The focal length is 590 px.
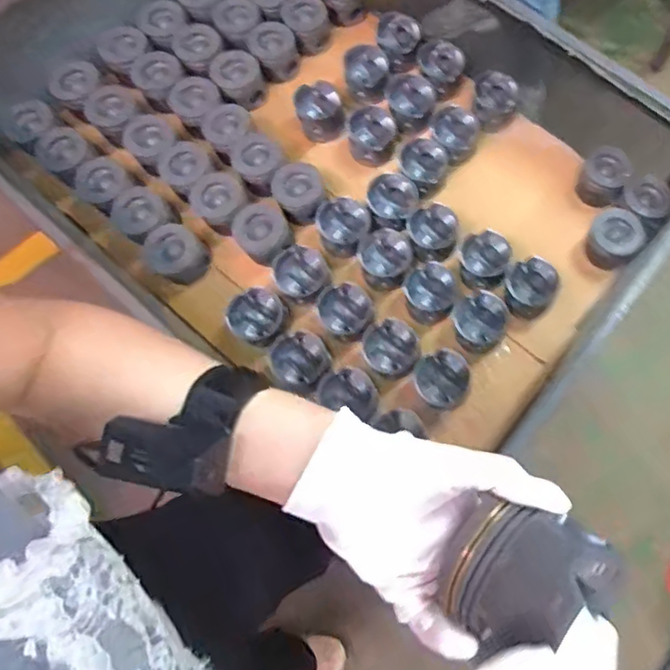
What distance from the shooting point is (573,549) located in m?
0.306

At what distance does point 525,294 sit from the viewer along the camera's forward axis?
0.947 meters

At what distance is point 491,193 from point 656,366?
1.584 ft

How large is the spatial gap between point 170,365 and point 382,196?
701mm

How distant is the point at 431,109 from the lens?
3.479 feet

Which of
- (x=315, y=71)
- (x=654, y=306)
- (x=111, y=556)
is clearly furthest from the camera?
(x=315, y=71)

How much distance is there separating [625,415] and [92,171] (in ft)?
3.560

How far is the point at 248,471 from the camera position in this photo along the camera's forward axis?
1.191 ft

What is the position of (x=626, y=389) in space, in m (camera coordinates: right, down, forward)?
(0.588, 0.110, 1.109)

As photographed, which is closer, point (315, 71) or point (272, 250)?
point (272, 250)

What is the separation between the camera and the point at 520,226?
1.029m

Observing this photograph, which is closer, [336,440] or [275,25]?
[336,440]

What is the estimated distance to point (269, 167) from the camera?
42.08 inches

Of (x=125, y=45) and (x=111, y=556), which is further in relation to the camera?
(x=125, y=45)

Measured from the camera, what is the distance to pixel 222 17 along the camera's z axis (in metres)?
1.140

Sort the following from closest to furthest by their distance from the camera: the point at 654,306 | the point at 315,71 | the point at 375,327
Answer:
1. the point at 375,327
2. the point at 654,306
3. the point at 315,71

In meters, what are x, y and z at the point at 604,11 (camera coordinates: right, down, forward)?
(0.873, -1.056, 1.706)

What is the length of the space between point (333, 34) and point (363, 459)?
43.17 inches

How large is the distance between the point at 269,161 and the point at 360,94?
0.226 meters

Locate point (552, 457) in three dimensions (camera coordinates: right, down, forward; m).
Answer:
(0.442, 0.244, 1.148)

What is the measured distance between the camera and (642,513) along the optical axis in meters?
1.048

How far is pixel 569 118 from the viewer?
1.261 m

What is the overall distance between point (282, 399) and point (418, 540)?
11.9 centimetres
